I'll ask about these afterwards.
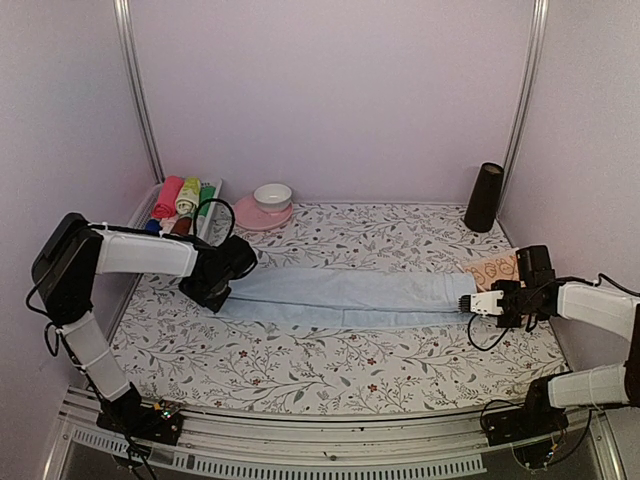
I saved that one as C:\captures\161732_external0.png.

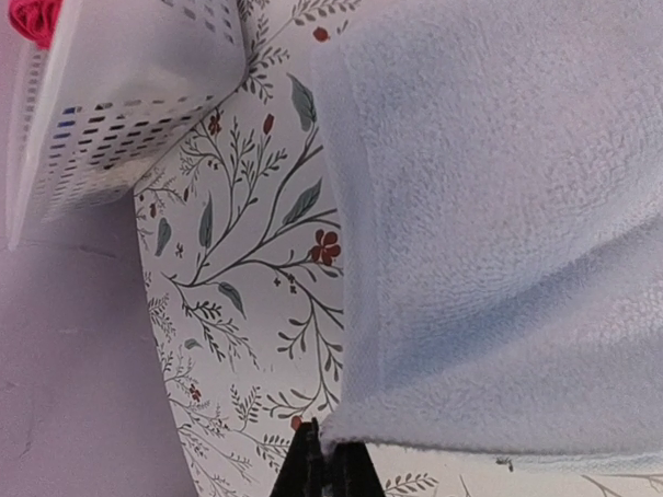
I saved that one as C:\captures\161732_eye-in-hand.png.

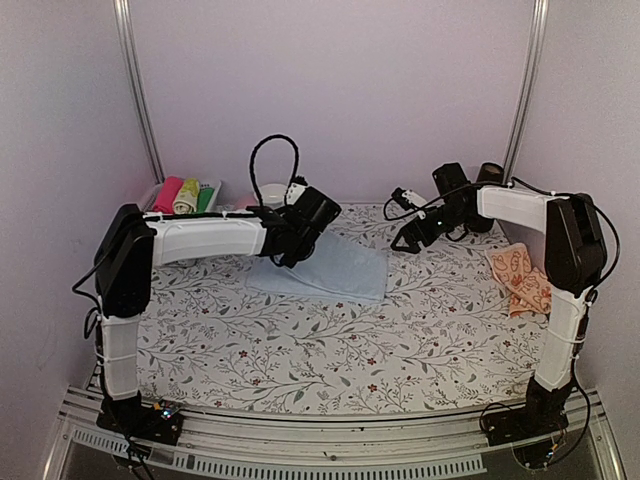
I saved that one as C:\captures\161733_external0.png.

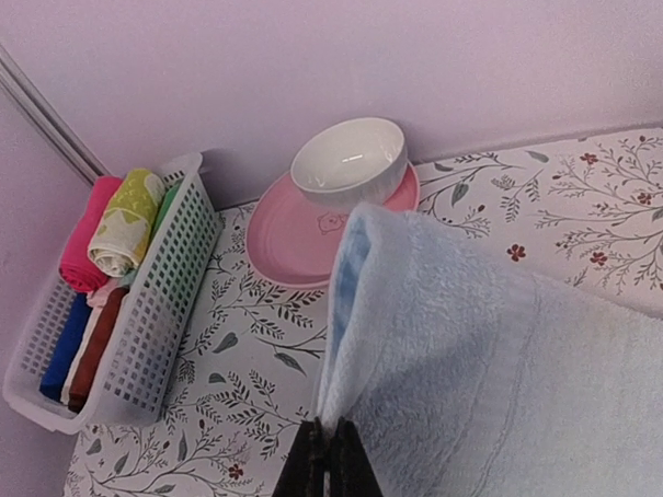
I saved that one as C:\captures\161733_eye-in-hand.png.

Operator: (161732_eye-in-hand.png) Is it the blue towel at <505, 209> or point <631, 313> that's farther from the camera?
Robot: The blue towel at <505, 209>.
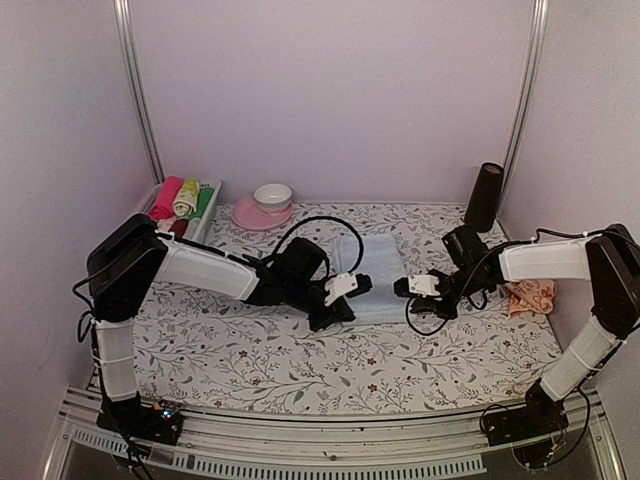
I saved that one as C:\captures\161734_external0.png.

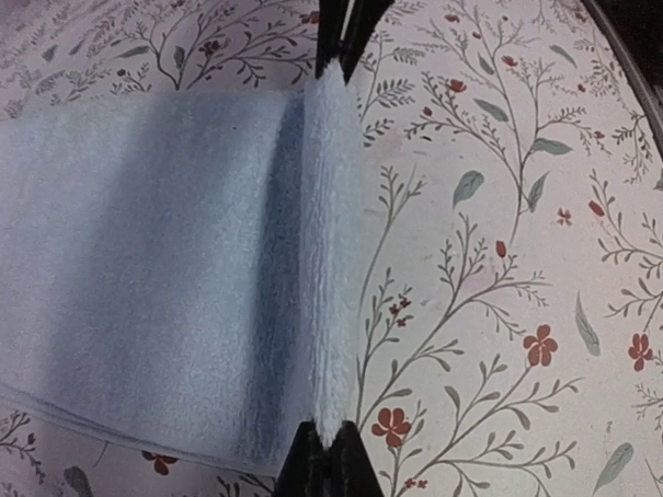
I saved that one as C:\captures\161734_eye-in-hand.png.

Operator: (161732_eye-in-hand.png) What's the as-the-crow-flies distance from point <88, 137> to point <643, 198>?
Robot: 8.3 in.
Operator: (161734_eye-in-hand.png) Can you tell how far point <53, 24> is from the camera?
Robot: 10.6 in.
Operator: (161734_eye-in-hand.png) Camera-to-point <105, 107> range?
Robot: 7.4 in.
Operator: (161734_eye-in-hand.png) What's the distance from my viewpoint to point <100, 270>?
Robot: 5.9 in.
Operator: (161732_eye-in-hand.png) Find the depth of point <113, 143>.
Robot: 6.4 in.
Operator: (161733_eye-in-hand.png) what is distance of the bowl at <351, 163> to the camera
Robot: 15.9 in.
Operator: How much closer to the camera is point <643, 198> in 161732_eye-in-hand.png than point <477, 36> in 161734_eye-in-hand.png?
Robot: 5.7 in.
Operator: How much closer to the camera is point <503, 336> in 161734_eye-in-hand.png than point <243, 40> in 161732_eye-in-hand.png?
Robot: 1.4 in.
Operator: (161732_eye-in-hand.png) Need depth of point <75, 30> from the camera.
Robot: 3.0 in.
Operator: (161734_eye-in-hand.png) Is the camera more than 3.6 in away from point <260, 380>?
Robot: Yes.
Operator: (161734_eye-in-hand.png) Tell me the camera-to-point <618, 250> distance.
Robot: 6.2 in.
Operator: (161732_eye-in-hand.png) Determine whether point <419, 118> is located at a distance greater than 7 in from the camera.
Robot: No.
